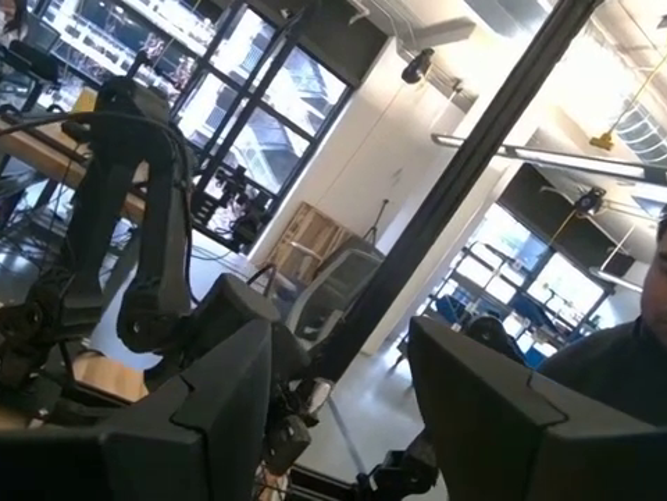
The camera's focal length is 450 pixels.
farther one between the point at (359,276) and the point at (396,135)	The point at (396,135).
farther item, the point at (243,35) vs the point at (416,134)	The point at (416,134).
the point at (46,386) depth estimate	0.6 meters.
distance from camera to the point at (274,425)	0.5 meters.
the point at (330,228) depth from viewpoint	4.7 meters.
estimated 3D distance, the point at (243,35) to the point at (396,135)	1.7 meters.
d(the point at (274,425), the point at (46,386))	0.3 meters.
